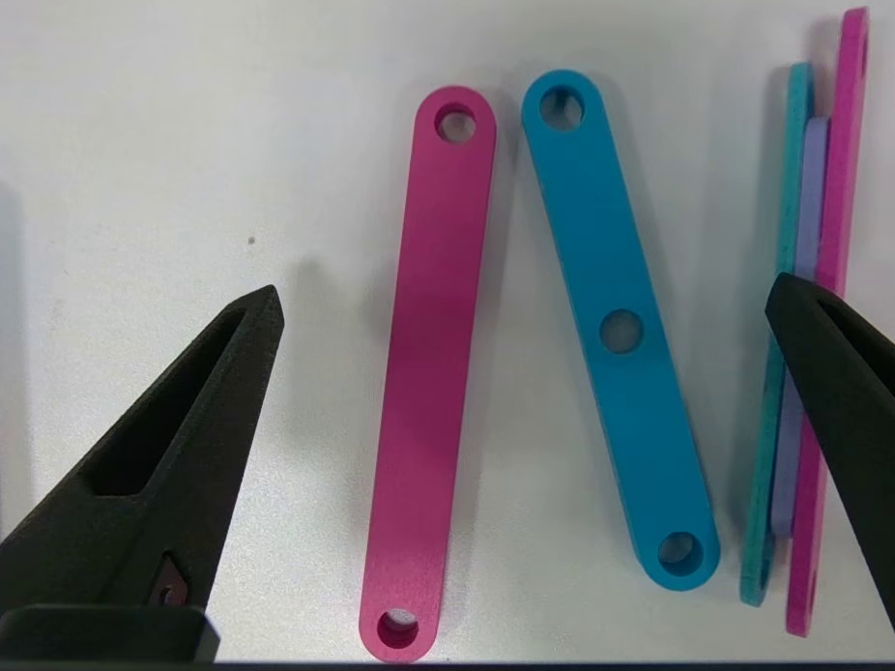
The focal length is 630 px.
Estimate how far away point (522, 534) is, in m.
0.144
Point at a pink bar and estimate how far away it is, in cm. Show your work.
Position in the image: (452, 166)
Edge pixels: (387, 370), (466, 379)
Span in the image = √((466 - 387)² + (379 - 370)²) = 80 px
True span ≈ 1.8 cm
Distance = focal length × true span / span in the image = 630 × 1.8 / 80 = 14.2 cm
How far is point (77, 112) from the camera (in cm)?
14.6
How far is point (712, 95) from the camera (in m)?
0.143
